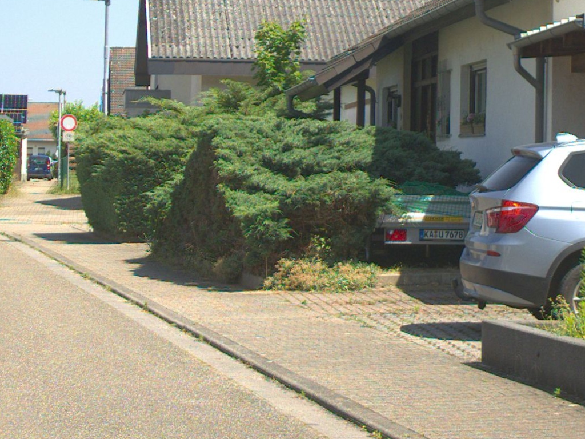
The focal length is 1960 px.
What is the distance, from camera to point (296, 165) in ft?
78.1

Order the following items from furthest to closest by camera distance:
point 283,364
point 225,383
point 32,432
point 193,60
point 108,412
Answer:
point 193,60, point 283,364, point 225,383, point 108,412, point 32,432

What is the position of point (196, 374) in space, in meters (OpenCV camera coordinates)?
(-0.70, 1.11, 14.19)

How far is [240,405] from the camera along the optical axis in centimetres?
1238

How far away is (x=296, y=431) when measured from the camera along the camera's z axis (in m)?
11.4

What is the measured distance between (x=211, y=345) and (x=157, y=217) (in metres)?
16.5

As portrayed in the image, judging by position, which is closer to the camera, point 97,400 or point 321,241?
point 97,400

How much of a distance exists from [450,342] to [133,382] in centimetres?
365

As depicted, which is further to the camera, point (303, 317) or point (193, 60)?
point (193, 60)

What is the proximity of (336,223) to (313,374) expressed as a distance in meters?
8.09

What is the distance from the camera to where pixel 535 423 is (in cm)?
1172

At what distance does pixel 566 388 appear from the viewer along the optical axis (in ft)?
42.3

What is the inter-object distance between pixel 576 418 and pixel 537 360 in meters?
1.63

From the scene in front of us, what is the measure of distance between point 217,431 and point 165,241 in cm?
1777

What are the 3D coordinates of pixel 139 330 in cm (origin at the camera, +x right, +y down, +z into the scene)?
(-137, 98, 1747)

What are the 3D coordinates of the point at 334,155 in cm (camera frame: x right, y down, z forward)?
(52, -79, 2423)

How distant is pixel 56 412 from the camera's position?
11.7 m

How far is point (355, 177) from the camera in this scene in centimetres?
2205

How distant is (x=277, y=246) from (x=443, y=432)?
10.7 metres

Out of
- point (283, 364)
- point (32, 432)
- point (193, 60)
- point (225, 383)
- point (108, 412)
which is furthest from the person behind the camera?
point (193, 60)

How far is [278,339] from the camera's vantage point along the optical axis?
16537 mm

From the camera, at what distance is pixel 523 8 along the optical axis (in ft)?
81.8

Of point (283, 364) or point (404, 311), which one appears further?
point (404, 311)
